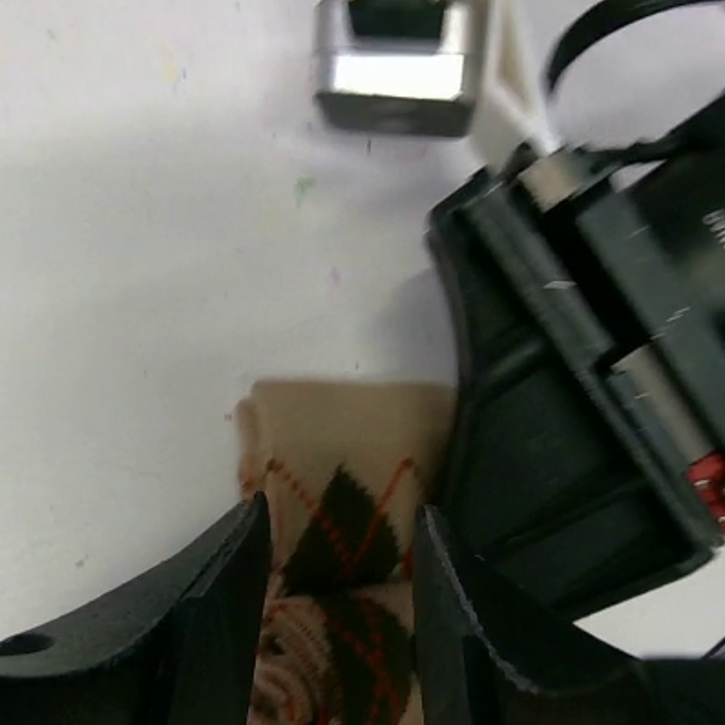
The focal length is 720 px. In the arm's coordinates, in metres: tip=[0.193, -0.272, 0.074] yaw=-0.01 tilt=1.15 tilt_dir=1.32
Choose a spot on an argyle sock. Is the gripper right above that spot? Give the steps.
Argyle sock: at (340, 455)
Going straight down, the gripper lands at: (286, 528)
Offset right in the picture ≈ 0.015 m
Offset up in the picture ≈ 0.019 m
Picture right, in the arm's axes = (cos(yaw), sin(yaw)) = (cos(-0.01), sin(-0.01)) = (1.000, -0.010)
Picture up, in the arm's axes = (-sin(yaw), cos(yaw)) = (0.010, 1.000)
Move = offset right × picture right + offset up × picture up = 0.015 × (1.000, -0.010) + 0.019 × (0.010, 1.000) = (0.015, 0.019) m
Target = tip + move = (0.193, -0.272) + (0.015, 0.019) = (0.208, -0.253) m
Distance to move = √(0.015² + 0.019²) = 0.024 m
Lined up (within 0.02 m)? 0.024 ≥ 0.02, so no
